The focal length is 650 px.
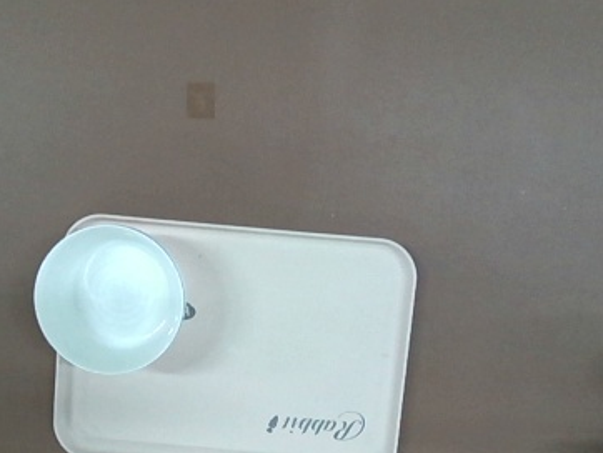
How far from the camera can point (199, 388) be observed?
0.56 m

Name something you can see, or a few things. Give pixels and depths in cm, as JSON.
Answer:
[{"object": "bowl", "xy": [110, 297], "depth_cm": 53.7}, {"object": "tray", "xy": [260, 363], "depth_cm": 56.1}]

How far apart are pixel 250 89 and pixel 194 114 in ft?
0.17

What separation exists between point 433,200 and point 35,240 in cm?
34.7

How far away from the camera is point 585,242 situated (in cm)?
57.5

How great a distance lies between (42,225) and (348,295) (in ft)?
0.90

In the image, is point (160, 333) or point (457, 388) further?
point (457, 388)

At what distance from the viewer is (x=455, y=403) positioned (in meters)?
0.57

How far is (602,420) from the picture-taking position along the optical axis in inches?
22.80

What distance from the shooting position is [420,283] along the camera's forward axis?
1.866 ft

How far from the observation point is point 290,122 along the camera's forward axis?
22.07 inches

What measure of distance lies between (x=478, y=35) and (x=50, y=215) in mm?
396

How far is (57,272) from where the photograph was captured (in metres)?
0.50

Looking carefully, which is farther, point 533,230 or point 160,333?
point 533,230

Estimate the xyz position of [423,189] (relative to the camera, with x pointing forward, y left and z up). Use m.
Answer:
(0.567, -0.104, 0.031)

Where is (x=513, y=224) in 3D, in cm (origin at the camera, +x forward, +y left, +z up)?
(57.2, -18.3, 0.1)

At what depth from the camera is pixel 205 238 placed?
55.7 cm

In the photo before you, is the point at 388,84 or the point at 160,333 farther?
the point at 388,84
